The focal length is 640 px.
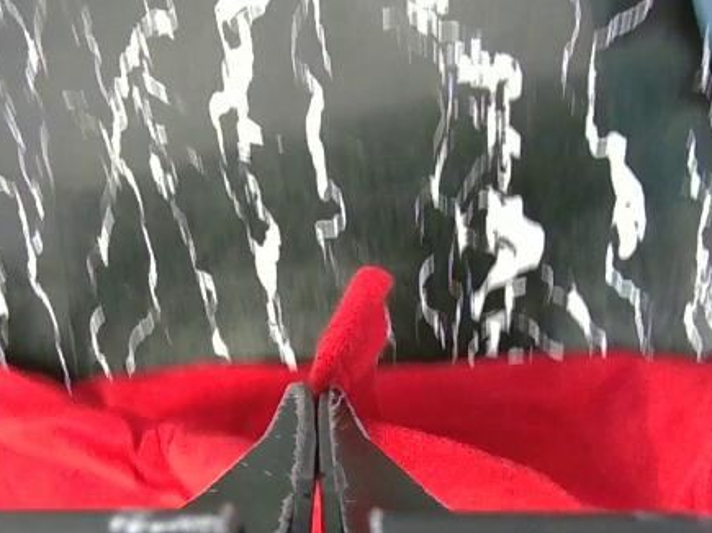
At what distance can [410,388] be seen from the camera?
320mm

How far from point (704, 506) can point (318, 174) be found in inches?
9.44

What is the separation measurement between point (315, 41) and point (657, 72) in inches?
6.52

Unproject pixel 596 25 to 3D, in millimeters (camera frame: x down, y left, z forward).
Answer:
(-112, -112, 314)

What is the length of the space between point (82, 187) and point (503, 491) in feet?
0.921

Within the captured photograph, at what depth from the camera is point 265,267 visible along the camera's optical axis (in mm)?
341

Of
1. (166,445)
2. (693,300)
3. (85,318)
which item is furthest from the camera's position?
(85,318)

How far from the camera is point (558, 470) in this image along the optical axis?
300mm

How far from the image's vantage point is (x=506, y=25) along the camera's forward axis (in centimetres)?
32.3

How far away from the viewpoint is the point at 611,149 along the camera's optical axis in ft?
1.016

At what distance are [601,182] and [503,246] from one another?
5.3 cm

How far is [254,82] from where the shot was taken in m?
0.348

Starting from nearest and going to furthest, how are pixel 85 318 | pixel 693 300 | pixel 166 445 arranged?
1. pixel 693 300
2. pixel 166 445
3. pixel 85 318

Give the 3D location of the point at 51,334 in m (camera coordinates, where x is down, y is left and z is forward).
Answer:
(0.040, 0.179, 0.366)

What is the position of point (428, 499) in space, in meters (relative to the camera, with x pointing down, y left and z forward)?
(0.031, -0.010, 0.083)

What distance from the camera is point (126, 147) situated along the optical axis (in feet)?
1.188

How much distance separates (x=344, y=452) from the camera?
0.100 metres

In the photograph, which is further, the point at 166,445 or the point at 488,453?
the point at 166,445

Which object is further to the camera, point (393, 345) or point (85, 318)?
point (85, 318)

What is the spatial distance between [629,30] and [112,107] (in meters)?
0.271

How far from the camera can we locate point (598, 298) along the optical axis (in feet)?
1.006

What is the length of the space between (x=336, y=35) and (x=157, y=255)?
152 millimetres

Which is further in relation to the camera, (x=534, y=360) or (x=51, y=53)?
(x=51, y=53)
